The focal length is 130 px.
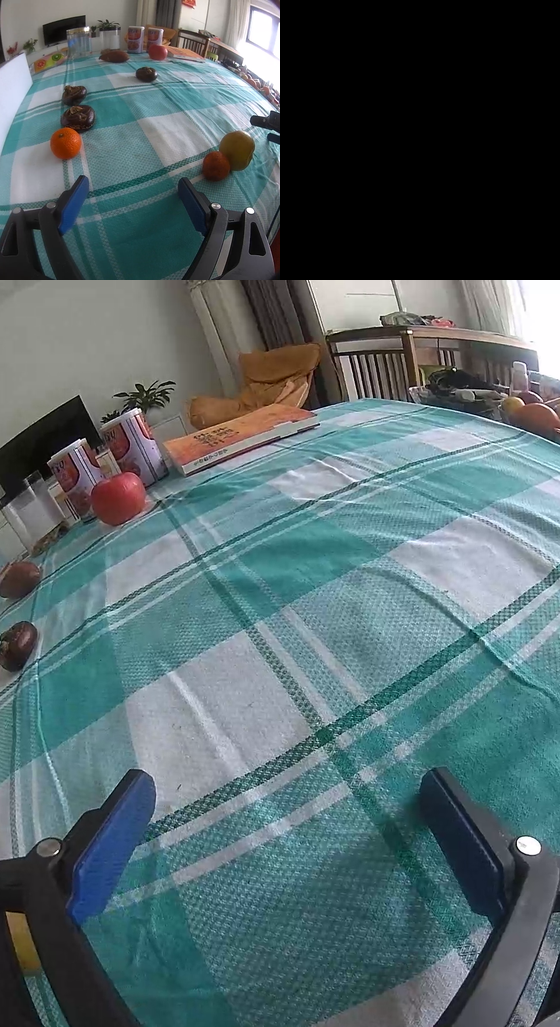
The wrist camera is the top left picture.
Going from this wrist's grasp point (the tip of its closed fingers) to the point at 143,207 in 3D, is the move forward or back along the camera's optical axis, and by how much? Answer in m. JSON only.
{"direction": "back", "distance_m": 0.026}

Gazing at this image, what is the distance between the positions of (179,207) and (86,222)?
0.082 m

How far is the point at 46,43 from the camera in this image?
157.2cm

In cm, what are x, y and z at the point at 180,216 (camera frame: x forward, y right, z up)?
(10.0, 3.7, -6.7)

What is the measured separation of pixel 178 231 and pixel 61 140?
13.6 cm

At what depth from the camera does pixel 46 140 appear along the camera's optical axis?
0.137 metres

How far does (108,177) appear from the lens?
12.0 cm

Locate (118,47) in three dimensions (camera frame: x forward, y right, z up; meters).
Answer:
(0.416, -0.079, 0.356)

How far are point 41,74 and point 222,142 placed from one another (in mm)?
479

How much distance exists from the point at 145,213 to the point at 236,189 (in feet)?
0.362

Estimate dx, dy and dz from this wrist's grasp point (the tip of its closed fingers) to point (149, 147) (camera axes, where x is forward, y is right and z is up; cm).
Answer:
(1.7, 1.7, 2.9)

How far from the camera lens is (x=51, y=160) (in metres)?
0.121

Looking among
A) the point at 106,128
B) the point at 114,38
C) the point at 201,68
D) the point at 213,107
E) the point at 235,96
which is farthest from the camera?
the point at 201,68

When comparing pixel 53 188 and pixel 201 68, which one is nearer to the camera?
pixel 53 188

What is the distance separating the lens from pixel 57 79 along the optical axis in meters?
0.261

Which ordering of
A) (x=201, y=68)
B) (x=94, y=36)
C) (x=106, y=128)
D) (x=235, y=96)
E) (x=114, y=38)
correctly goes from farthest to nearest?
(x=94, y=36), (x=201, y=68), (x=114, y=38), (x=235, y=96), (x=106, y=128)

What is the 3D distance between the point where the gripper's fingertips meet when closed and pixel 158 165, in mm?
29

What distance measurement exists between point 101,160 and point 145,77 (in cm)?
19.9

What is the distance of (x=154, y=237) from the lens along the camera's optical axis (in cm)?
8.6

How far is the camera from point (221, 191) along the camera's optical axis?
11.5 cm

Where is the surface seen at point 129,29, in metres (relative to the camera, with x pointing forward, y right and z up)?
(0.375, -0.033, 0.424)

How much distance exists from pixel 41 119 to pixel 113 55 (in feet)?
0.925

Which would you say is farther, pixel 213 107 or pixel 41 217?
pixel 213 107

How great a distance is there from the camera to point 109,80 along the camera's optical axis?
252 millimetres

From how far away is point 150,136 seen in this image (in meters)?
0.157

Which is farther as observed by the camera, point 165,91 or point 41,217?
point 165,91

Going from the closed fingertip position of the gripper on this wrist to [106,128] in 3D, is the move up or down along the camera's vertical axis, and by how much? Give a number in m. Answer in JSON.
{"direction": "up", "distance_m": 0.051}
